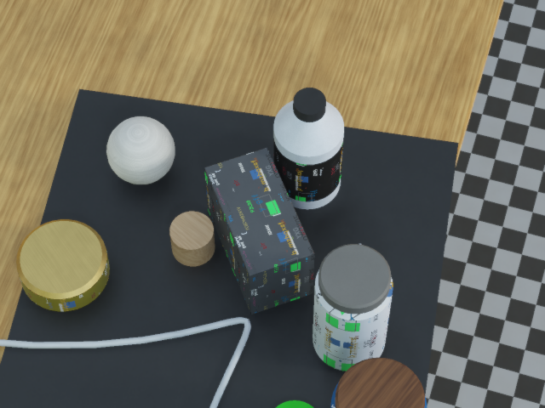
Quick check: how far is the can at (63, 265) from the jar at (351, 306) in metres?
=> approx. 0.29 m
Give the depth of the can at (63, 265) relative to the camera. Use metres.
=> approx. 1.40 m
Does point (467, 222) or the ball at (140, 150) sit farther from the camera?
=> point (467, 222)
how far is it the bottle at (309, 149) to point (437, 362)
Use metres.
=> approx. 1.02 m
